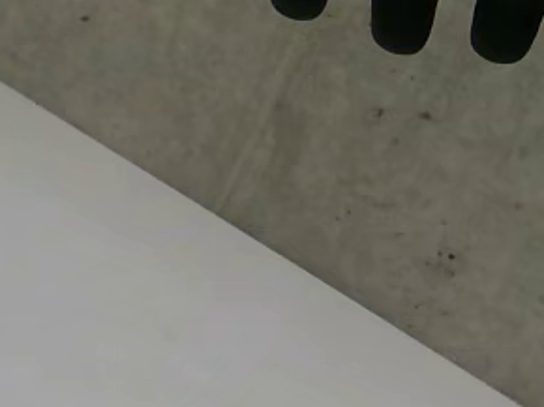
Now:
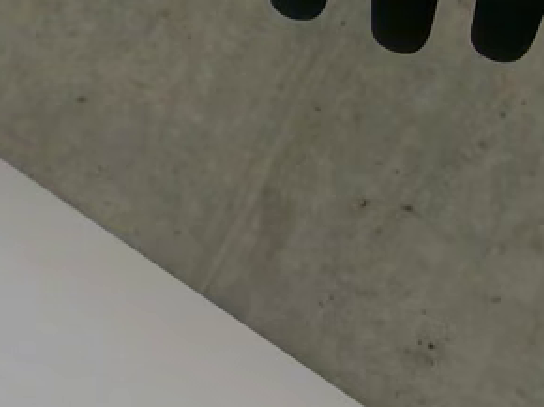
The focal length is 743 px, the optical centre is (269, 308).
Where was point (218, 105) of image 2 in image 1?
[226, 18]
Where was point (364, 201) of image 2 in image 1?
[380, 111]
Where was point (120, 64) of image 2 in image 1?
out of view
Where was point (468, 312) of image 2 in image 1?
[488, 220]
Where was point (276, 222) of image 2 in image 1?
[290, 136]
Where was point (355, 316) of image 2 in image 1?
[373, 229]
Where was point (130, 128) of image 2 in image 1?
[136, 46]
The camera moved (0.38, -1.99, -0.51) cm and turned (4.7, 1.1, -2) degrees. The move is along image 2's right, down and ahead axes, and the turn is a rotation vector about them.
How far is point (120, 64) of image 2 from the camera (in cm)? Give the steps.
Same point in image 1: out of view, so can't triangulate
Depth ≈ 72.0 cm
